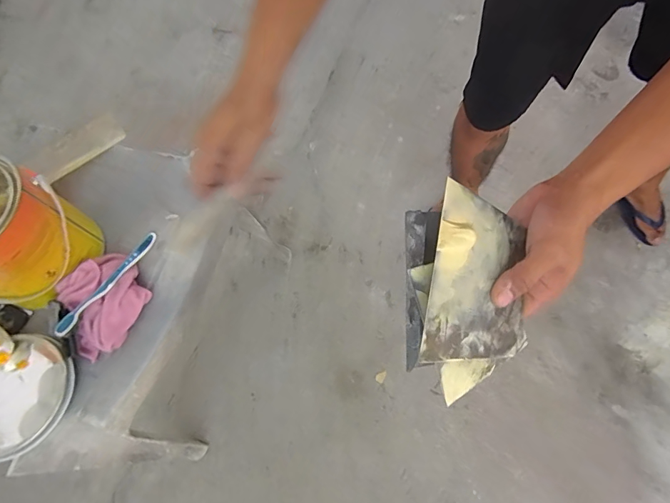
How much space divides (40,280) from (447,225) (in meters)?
0.533

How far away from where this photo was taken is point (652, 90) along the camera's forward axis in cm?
31.1

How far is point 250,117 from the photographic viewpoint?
397 mm

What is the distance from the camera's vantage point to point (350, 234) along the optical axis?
43.72 inches

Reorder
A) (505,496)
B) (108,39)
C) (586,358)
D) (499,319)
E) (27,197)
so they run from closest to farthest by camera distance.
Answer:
(499,319) → (27,197) → (505,496) → (586,358) → (108,39)

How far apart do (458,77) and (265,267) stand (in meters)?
0.869

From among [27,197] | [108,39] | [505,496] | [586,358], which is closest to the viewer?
[27,197]

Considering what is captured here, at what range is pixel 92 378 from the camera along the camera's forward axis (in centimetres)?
56.9

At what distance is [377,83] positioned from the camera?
1316 mm

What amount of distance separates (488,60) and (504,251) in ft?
1.329

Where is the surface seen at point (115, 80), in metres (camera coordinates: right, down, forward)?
(-0.683, -0.535, 1.323)

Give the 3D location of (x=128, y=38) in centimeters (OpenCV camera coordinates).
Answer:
(-67.9, -70.4, 139.8)

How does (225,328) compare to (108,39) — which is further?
(108,39)

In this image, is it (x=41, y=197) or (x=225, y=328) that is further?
(x=225, y=328)

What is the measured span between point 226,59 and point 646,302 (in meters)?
1.451

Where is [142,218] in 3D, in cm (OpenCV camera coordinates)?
(-29.3, -5.1, 64.4)

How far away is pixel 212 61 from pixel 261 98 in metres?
1.113

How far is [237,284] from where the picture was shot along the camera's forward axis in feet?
3.525

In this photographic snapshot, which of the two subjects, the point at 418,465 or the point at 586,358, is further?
the point at 586,358

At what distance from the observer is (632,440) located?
902mm

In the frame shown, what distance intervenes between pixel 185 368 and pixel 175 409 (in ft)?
0.310

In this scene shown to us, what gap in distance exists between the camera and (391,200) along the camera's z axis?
3.760ft

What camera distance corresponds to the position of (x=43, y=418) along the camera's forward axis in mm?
540
